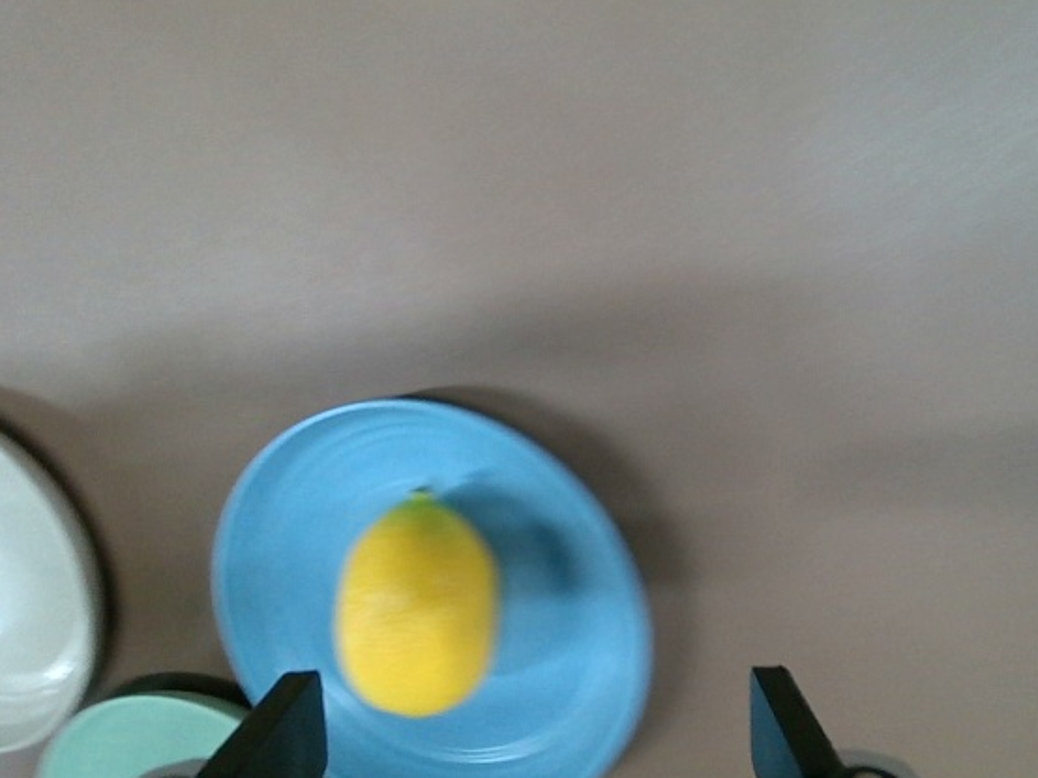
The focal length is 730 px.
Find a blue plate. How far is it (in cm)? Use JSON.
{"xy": [570, 666], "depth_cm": 31.5}
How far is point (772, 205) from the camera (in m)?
0.26
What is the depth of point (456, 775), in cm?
33.9
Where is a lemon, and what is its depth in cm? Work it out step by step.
Pixel: (418, 606)
Opposite edges: (405, 714), (430, 491)
Apparent size = √((430 - 405)² + (714 - 491)²) = 224 px
Physical size ≈ 8.8 cm
Depth = focal length · physical size / apparent size = 730 · 8.8 / 224 = 28.7 cm
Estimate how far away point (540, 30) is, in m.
0.27
